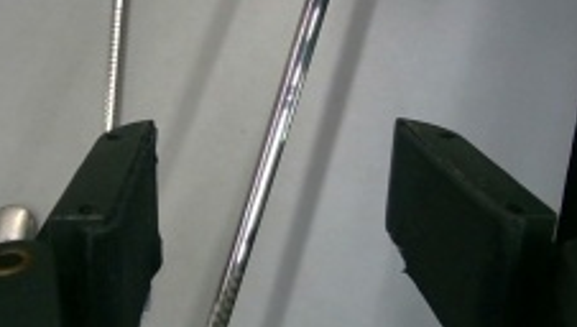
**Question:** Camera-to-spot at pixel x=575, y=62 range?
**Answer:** 7 inches.

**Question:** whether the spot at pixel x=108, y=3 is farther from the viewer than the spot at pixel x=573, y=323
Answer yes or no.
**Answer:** Yes.

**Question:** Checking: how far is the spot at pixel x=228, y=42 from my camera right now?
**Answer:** 7 inches.

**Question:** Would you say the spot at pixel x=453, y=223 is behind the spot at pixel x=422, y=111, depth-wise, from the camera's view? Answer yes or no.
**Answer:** No.

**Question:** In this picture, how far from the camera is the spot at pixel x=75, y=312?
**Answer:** 3 inches.

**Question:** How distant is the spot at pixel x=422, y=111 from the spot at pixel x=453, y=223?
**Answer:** 4 inches.

